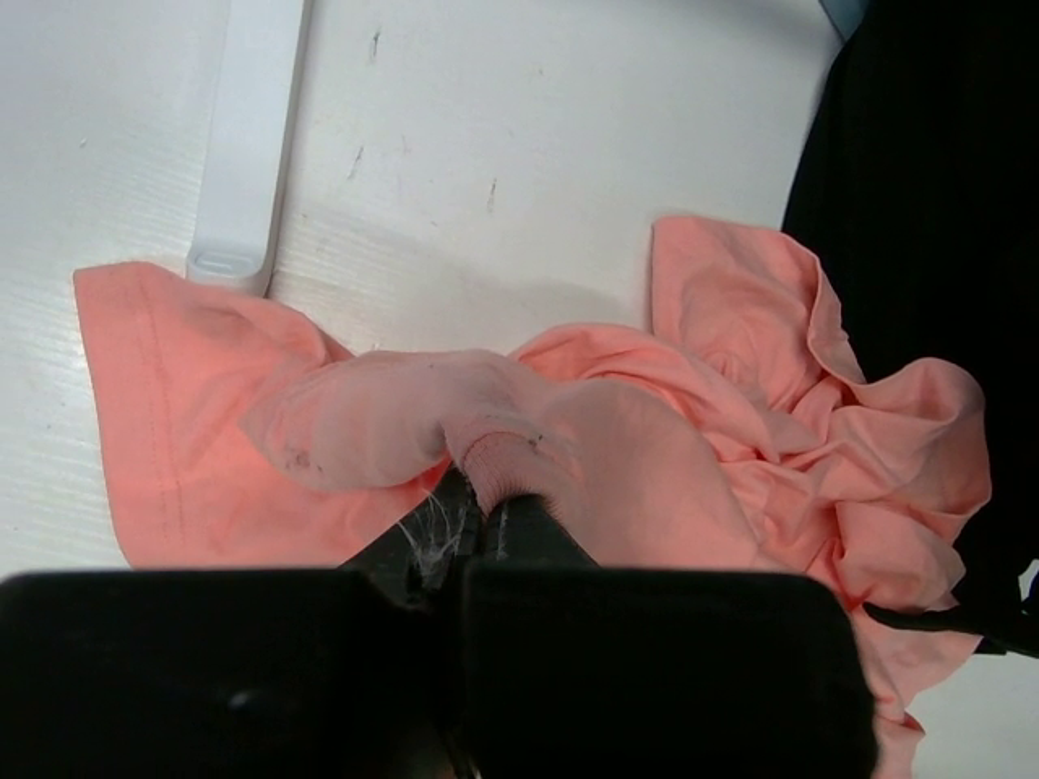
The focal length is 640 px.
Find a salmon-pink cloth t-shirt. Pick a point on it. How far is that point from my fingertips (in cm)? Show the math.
Where the fingertips would meet: at (493, 466), depth ≈ 14.9 cm
Salmon-pink cloth t-shirt: at (719, 438), depth ≈ 28.6 cm
Forward = object depth - fingertip depth = 28.6 - 14.9 = 13.7 cm
Right of the fingertips ≈ 9.6 cm
Down from the fingertips ≈ 0.3 cm
Straight-line distance = √(forward² + right² + down²) = √(13.7² + 9.6² + 0.3²) = 16.7 cm
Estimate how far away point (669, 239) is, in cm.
31.8
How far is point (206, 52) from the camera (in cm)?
27.1
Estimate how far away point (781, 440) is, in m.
0.30
